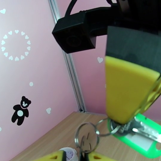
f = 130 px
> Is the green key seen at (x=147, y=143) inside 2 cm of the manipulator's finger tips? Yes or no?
No
